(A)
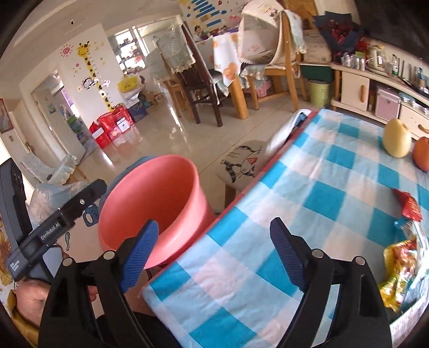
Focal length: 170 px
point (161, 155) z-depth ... 1438 mm
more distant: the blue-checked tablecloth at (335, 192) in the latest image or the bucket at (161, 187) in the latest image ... The bucket
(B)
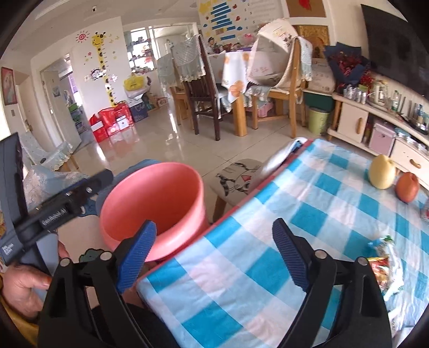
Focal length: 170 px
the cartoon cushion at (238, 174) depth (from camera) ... 658 mm
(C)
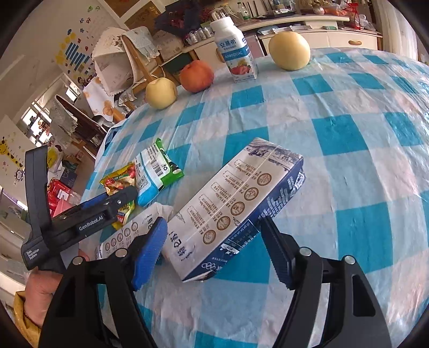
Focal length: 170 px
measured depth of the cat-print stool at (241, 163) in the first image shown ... 593 mm
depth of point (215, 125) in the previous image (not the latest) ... 1380 mm
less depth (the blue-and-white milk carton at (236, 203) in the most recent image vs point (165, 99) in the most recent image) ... The blue-and-white milk carton at (236, 203) in the most recent image
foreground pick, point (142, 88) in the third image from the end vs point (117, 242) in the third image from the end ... Point (117, 242) in the third image from the end
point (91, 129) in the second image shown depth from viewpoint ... 2116 mm
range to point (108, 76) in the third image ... 1006 mm
